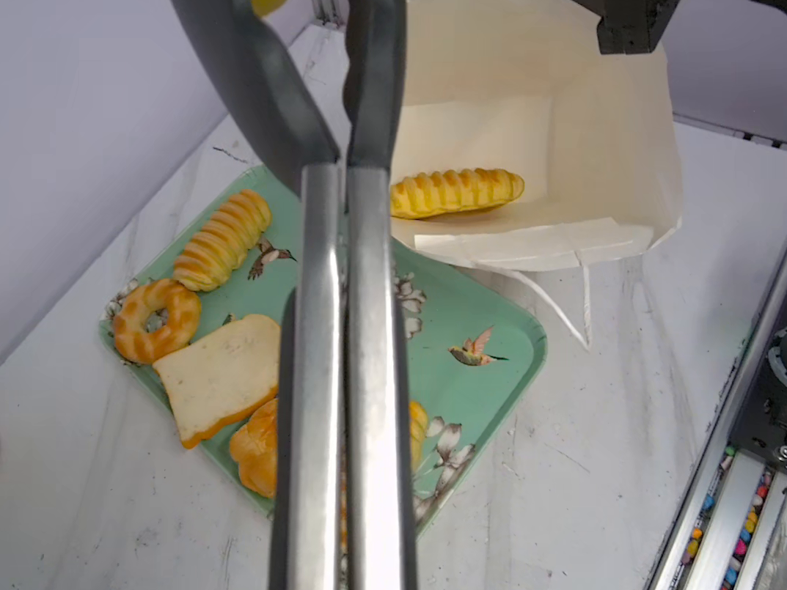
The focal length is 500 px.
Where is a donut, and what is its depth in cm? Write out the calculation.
Position in the image: (143, 347)
Edges: (114, 340), (198, 297)
Size in pixels = sqrt((198 - 114)^2 + (340 - 297)^2) = 94 px
Actual size: about 10.5 cm
Distance from the camera = focal length * actual size / size in pixels = 500 * 10.5 / 94 = 55.9 cm
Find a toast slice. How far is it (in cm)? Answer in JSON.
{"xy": [221, 374], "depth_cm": 52.9}
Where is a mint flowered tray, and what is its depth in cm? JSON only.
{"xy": [475, 344], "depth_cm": 51.2}
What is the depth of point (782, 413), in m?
0.418
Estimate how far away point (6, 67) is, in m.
0.525
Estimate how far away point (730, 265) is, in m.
0.502
